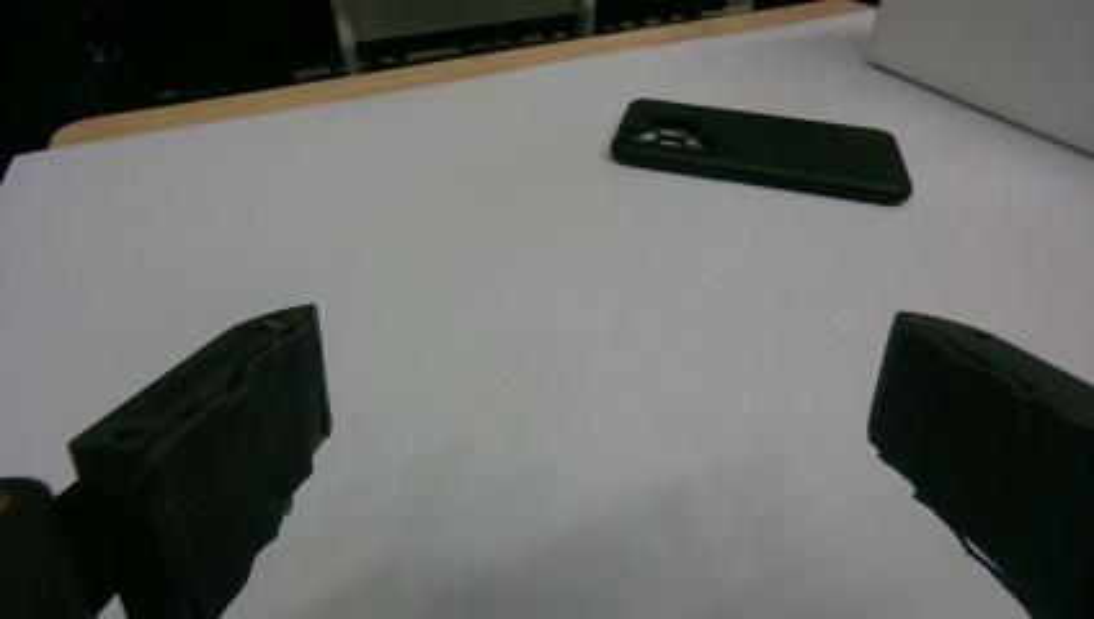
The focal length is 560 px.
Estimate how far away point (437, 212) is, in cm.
28.8
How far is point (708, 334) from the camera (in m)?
0.227
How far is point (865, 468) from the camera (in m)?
0.183
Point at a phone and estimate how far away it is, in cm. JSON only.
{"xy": [757, 148], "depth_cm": 32.2}
